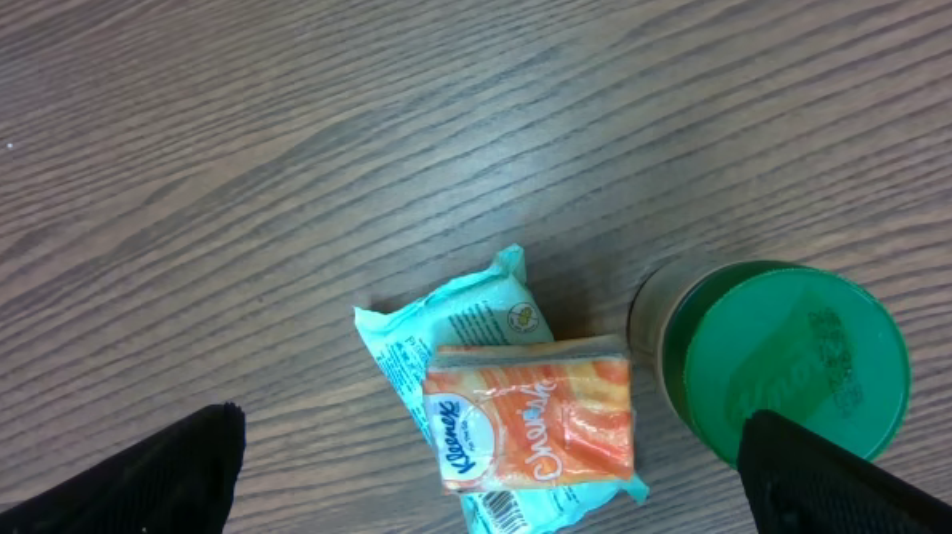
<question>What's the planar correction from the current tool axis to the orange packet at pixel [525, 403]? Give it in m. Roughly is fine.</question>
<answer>right: 0.01 m / down: 0.06 m</answer>
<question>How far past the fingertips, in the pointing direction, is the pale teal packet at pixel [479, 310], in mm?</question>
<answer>about 106 mm</answer>
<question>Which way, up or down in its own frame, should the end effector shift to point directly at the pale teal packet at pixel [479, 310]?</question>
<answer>down</answer>
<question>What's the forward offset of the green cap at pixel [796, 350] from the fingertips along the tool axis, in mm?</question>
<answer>about 54 mm</answer>
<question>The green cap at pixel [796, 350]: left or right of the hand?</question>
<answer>right</answer>
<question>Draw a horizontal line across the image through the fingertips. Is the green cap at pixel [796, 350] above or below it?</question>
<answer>above</answer>
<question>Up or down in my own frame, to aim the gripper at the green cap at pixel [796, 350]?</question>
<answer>down</answer>
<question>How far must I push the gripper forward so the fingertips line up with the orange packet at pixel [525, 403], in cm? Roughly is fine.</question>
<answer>about 7 cm</answer>
